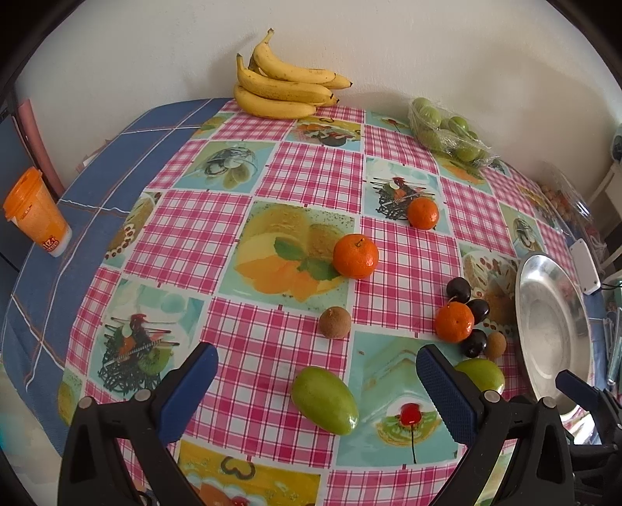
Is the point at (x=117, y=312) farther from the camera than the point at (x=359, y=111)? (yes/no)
No
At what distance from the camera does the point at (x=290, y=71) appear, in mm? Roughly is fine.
Roughly 301 mm
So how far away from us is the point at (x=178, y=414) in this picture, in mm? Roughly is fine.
Roughly 64 mm
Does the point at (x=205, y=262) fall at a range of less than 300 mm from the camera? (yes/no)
Yes
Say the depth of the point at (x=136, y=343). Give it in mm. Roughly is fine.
Roughly 165 mm
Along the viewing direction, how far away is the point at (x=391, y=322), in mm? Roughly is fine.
Roughly 199 mm
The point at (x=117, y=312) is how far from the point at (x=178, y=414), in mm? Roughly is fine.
Roughly 186 mm
